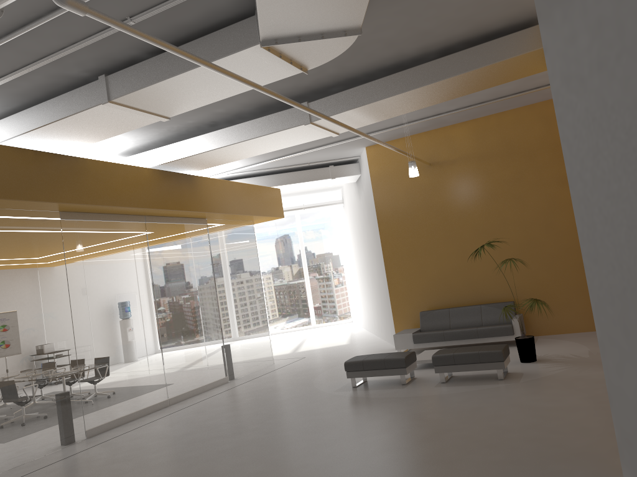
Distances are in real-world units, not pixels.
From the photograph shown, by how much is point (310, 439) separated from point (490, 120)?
7.71 meters

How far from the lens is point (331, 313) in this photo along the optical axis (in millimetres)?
20029

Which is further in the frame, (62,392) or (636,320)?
(62,392)

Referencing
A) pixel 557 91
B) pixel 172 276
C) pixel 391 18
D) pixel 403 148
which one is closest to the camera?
pixel 557 91

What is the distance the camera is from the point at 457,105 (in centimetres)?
1009

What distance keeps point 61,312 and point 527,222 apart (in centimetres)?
843

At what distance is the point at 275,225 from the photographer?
66.2ft

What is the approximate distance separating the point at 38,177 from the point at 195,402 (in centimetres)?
443

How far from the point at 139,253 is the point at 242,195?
9.39ft

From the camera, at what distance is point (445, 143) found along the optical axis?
37.9ft

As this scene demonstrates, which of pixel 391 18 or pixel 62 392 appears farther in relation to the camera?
pixel 62 392

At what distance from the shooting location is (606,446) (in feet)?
15.1

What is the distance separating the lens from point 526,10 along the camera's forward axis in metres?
6.51

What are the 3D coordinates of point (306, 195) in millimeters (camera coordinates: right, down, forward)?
(-396, -1411, 18002)

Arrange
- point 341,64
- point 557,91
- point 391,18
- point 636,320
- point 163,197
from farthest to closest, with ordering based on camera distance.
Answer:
point 163,197
point 341,64
point 391,18
point 557,91
point 636,320

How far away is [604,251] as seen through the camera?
381cm

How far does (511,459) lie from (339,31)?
4212mm

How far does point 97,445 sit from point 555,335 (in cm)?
820

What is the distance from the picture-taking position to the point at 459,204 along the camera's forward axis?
11424mm

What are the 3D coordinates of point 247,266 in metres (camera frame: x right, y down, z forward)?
(-1.57, 0.61, 12.13)

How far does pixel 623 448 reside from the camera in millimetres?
3938

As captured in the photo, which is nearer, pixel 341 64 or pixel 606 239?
pixel 606 239

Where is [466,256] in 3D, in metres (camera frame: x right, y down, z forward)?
(3.04, 0.37, 11.37)
